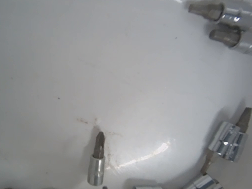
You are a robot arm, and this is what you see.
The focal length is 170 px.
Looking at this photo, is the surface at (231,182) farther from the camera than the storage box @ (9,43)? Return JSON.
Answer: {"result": true}
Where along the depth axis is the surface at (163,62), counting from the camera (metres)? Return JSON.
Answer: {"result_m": 0.113}
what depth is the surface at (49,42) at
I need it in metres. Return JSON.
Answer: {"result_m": 0.092}
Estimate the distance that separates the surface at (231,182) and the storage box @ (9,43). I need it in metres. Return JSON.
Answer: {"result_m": 0.185}
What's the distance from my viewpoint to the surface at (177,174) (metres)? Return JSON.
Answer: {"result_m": 0.128}
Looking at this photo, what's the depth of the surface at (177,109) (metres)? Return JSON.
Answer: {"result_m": 0.120}
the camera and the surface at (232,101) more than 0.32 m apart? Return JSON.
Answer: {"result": false}
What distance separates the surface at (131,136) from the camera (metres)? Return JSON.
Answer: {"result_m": 0.113}
